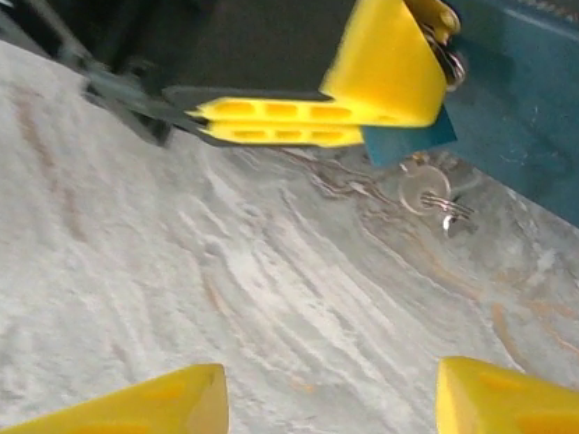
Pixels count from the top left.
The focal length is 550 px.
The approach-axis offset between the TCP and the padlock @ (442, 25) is 8.3 cm.
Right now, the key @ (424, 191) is 15.8 cm from the gripper tips.
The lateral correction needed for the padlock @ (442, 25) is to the right.
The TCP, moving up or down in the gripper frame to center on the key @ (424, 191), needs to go 3.6 cm down.
